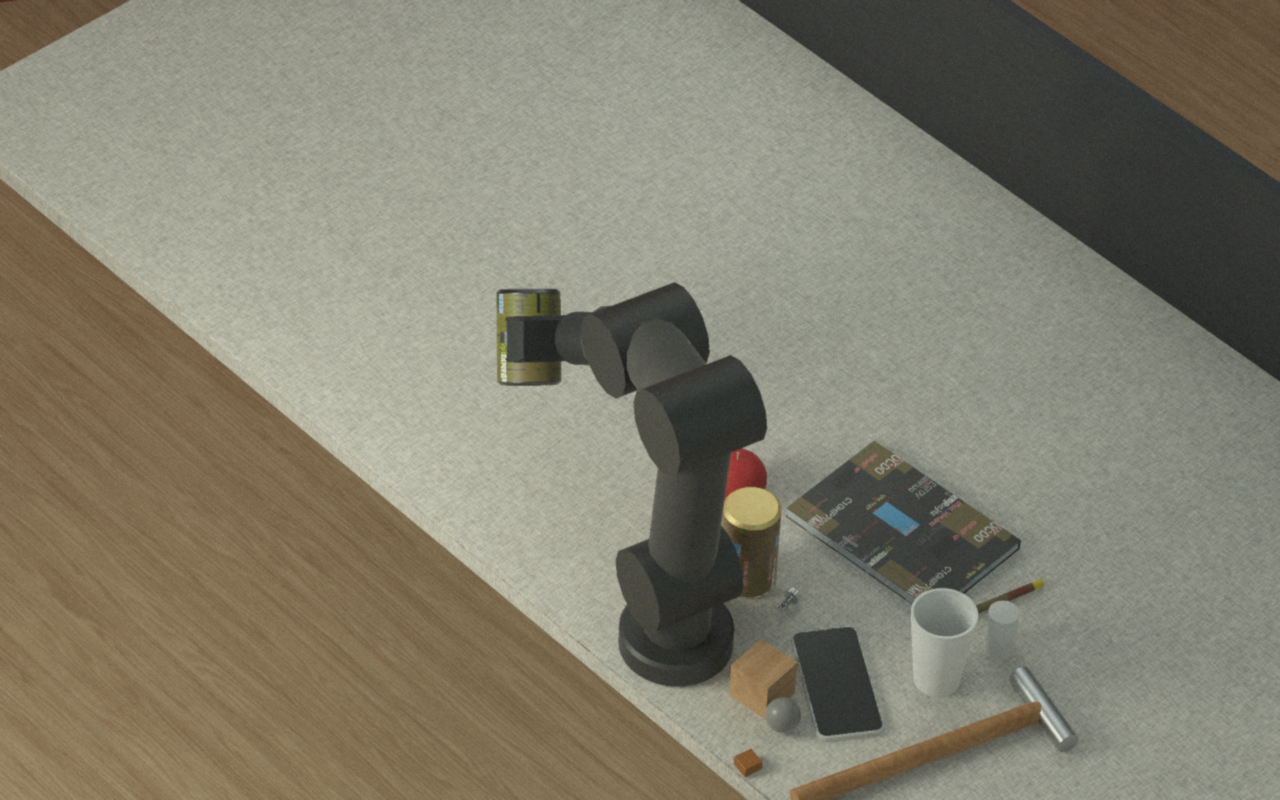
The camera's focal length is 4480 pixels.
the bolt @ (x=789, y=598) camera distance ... 17 feet
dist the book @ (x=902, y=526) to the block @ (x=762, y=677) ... 1 foot
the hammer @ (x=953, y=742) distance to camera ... 16 feet
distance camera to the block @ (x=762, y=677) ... 16 feet
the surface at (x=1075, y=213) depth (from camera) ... 18 feet
